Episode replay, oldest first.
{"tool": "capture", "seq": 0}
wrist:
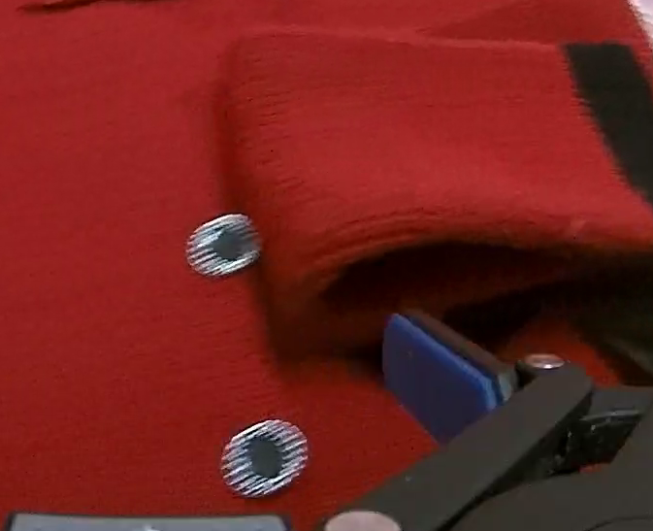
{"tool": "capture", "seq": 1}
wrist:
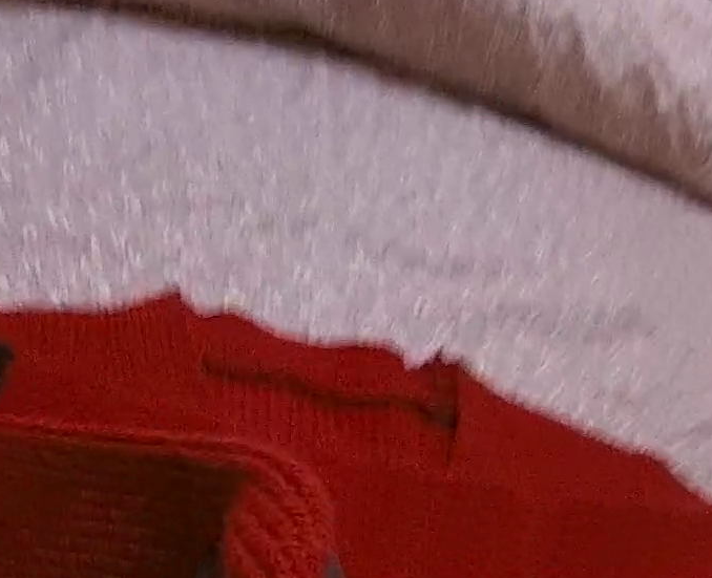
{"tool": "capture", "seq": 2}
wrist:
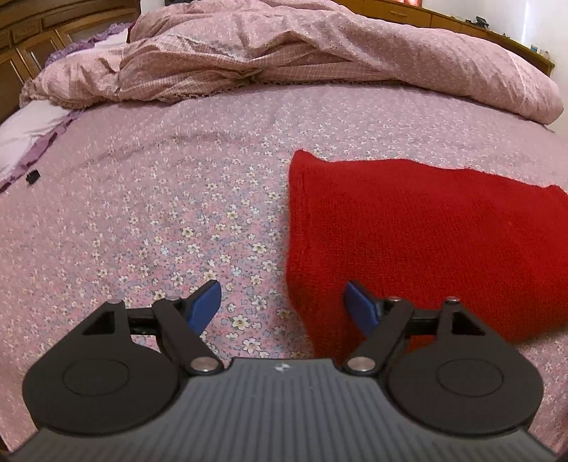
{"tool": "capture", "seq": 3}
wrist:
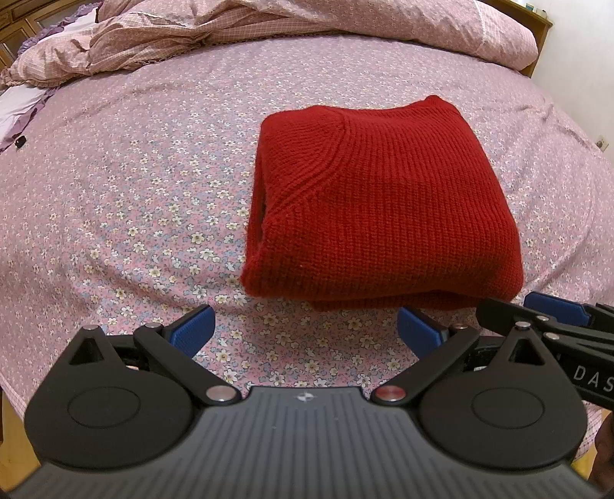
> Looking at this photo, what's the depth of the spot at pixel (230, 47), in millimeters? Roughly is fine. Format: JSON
{"estimate_mm": 548}
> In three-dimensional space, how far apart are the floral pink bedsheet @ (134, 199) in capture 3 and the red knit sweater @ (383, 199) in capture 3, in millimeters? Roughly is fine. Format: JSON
{"estimate_mm": 248}
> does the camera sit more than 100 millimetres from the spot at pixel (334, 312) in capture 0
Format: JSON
{"estimate": true}
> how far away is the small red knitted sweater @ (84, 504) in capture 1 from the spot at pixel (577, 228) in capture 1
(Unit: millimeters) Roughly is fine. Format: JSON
{"estimate_mm": 525}
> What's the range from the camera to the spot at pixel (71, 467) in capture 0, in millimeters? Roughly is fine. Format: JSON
{"estimate_mm": 198}
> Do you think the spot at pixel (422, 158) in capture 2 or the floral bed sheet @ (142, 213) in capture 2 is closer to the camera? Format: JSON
{"estimate": "floral bed sheet @ (142, 213) in capture 2"}
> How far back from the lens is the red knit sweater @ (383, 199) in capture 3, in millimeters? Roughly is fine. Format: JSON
{"estimate_mm": 175}
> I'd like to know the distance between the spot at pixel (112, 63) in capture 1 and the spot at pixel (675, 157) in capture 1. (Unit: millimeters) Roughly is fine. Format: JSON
{"estimate_mm": 565}
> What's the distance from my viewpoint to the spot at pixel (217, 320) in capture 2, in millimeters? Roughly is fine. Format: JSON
{"estimate_mm": 183}
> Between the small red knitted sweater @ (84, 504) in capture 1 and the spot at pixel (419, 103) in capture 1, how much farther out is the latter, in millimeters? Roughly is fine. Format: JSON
{"estimate_mm": 508}
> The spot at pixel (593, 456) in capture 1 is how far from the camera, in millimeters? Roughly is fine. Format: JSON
{"estimate_mm": 378}
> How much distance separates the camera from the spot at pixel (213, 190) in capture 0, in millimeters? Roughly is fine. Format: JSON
{"estimate_mm": 255}
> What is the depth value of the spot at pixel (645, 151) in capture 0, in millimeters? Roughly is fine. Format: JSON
{"estimate_mm": 262}
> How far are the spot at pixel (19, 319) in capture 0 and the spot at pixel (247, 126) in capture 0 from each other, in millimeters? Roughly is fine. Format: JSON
{"estimate_mm": 102}
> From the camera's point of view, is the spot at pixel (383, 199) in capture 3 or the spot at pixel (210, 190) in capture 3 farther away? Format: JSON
{"estimate": "spot at pixel (210, 190) in capture 3"}
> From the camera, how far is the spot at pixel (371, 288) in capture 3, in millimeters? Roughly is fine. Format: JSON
{"estimate_mm": 162}
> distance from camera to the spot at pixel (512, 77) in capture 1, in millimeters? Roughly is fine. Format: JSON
{"estimate_mm": 682}
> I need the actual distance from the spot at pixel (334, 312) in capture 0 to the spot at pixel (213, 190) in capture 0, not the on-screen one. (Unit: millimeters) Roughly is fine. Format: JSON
{"estimate_mm": 68}
